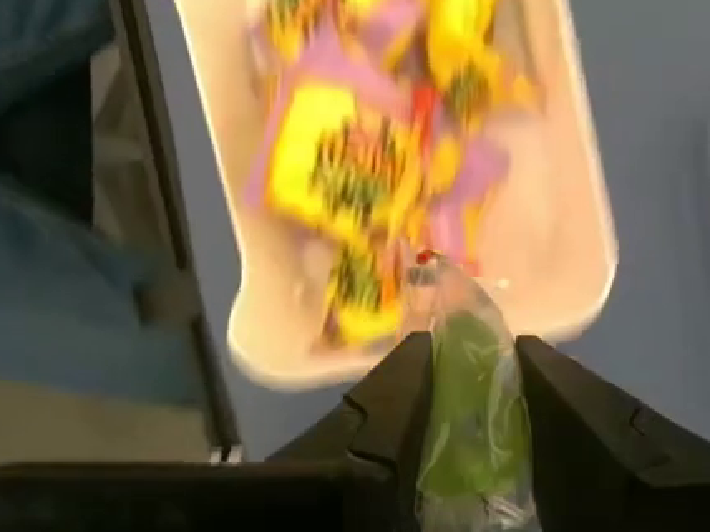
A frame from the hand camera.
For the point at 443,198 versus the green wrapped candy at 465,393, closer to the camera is the green wrapped candy at 465,393.
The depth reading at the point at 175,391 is 21.7 inches.
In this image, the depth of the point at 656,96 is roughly 8.7 inches.
